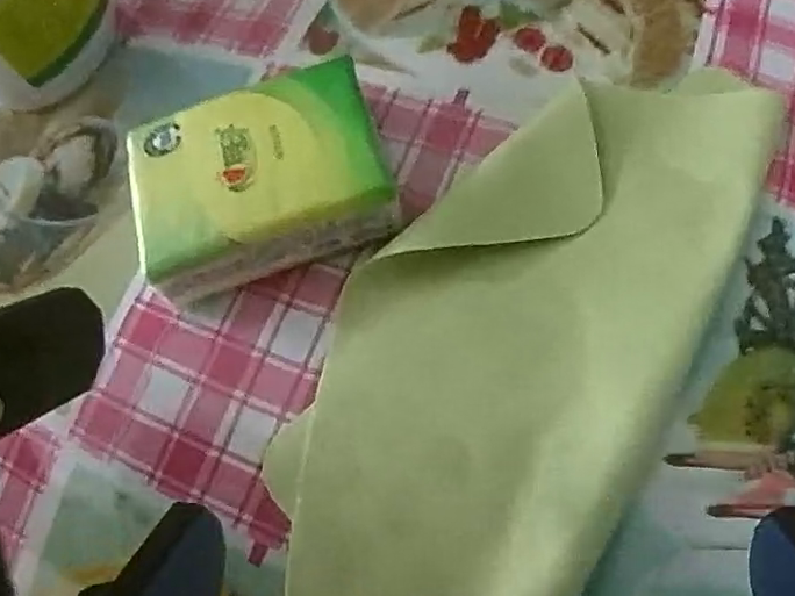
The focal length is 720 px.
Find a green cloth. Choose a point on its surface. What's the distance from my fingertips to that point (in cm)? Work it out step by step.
Where the fingertips would meet: at (487, 506), depth ~ 12.9 cm
Green cloth: at (478, 436), depth ~ 15.6 cm
Ahead = object depth - fingertip depth = 15.6 - 12.9 = 2.7 cm
Right of the fingertips ~ -0.2 cm
Down from the fingertips ~ -0.9 cm
Straight-line distance = sqrt(ahead**2 + right**2 + down**2) = sqrt(2.7**2 + (-0.2)**2 + (-0.9)**2) = 2.9 cm
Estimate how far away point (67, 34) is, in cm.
18.1
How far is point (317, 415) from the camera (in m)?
0.159
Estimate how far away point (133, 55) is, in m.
0.205
